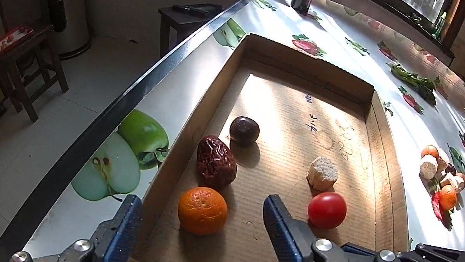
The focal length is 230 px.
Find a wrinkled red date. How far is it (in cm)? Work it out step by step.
Position in the image: (216, 162)
Opposite edges: (201, 139), (227, 184)
Span in the image = √((227 − 201)² + (184 − 139)²) = 52 px
True span ≈ 4.1 cm
Depth = focal length × true span ÷ span in the image = 230 × 4.1 ÷ 52 = 18.1 cm
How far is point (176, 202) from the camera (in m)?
0.169
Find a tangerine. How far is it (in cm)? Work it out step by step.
Position in the image: (203, 208)
Opposite edges: (178, 208), (226, 213)
Span in the image = √((226 − 178)² + (213 − 208)²) = 48 px
True span ≈ 3.2 cm
Depth = focal length × true span ÷ span in the image = 230 × 3.2 ÷ 48 = 15.3 cm
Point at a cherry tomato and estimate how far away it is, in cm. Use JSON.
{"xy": [327, 209], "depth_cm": 15.0}
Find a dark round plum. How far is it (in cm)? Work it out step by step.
Position in the image: (243, 127)
Opposite edges: (229, 131), (259, 131)
Span in the image = 259 − 229 = 30 px
True span ≈ 2.7 cm
Depth = focal length × true span ÷ span in the image = 230 × 2.7 ÷ 30 = 20.7 cm
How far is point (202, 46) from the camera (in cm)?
27.4
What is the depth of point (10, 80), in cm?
103.7
